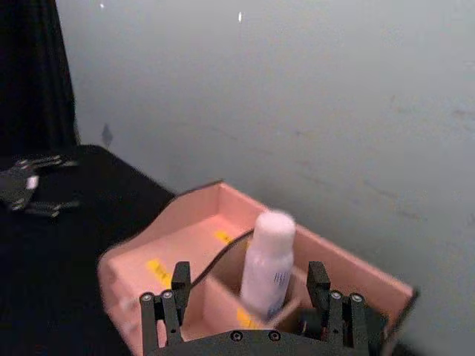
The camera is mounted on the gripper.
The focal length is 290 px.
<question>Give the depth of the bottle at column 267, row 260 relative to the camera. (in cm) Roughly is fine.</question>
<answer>25 cm</answer>
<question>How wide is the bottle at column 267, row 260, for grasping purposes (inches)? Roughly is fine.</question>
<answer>2 in</answer>
